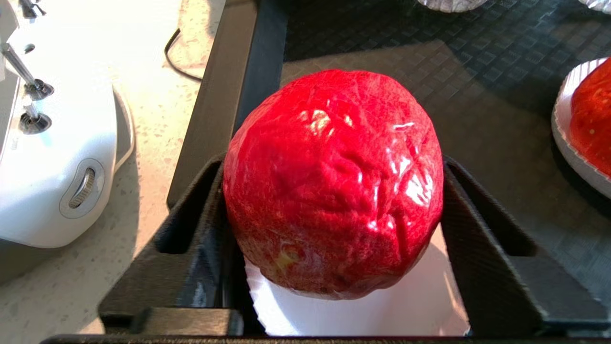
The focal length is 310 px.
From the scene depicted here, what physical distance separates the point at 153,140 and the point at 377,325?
0.16 meters

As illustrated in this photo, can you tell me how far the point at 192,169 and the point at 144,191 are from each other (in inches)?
2.04

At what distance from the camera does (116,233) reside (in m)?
0.16

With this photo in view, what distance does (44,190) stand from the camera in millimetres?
121

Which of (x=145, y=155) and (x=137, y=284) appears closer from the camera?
(x=137, y=284)

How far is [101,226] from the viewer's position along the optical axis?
165 millimetres

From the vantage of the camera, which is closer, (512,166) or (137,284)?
(137,284)

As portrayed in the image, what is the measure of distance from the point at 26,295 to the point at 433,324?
0.619 ft

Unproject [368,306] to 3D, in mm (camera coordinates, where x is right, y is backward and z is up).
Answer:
(26, -129, -55)

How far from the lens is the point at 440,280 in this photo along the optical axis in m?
0.13

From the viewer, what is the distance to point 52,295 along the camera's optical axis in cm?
14.9

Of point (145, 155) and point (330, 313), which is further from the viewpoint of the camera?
point (145, 155)

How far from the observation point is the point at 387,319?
0.12m

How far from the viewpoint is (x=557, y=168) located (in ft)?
0.51

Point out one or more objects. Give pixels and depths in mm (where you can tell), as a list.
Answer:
- red apple (334,182)
- white paper dish (419,295): 129 mm
- white handheld controller (53,157)
- black textured tray (477,72)
- speckled counter (157,61)

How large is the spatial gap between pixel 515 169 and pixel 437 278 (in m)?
0.07

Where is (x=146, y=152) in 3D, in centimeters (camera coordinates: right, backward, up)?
(-9.7, -18.8, 1.3)

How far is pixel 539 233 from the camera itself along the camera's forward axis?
0.14m
